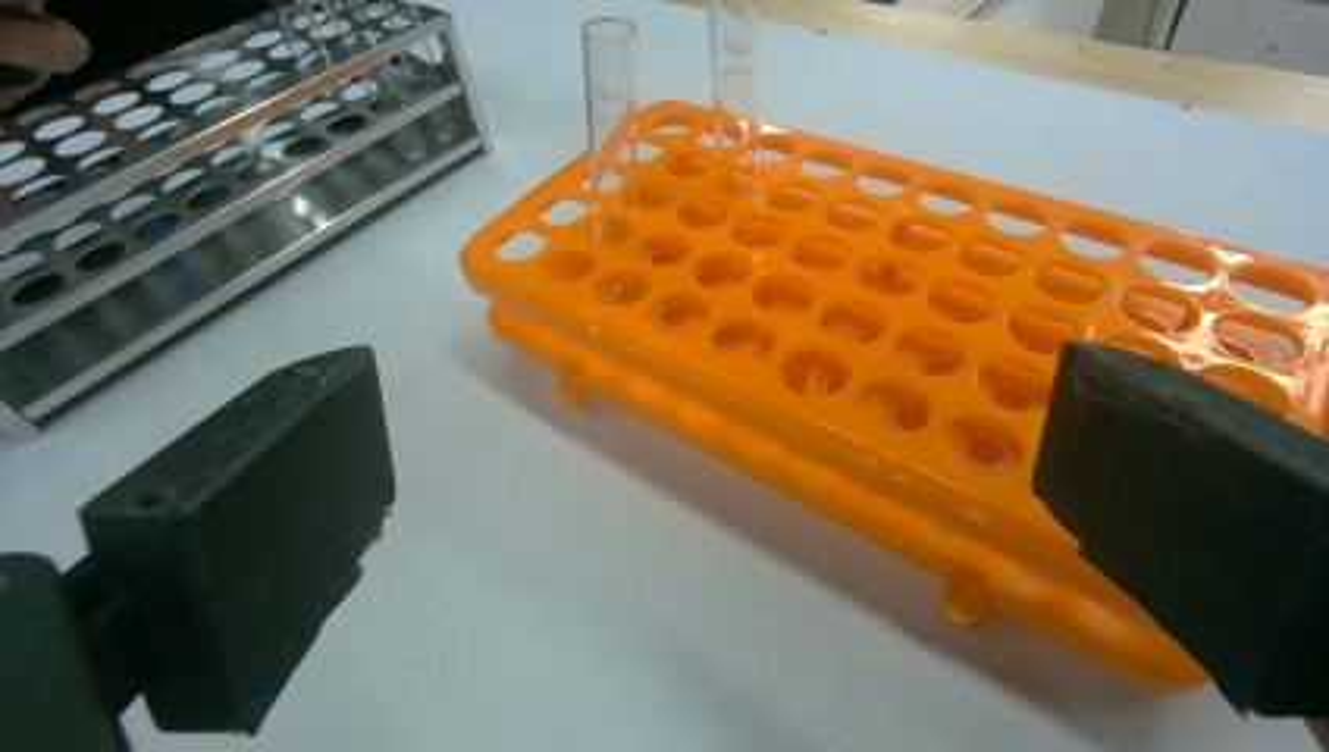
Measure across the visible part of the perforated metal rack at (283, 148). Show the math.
True size ≈ 11.2 cm
Edge pixels: (130, 70), (262, 280)
Apparent size = √((262 - 130)² + (280 - 70)²) = 248 px
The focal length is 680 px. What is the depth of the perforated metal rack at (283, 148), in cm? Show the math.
Distance = focal length · true size / apparent size = 680 · 11.2 / 248 = 30.7 cm
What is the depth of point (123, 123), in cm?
27.5
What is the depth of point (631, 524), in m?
0.21
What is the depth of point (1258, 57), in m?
1.59
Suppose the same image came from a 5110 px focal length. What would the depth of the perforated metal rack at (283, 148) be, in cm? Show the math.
Distance = focal length · true size / apparent size = 5110 · 11.2 / 248 = 230.8 cm
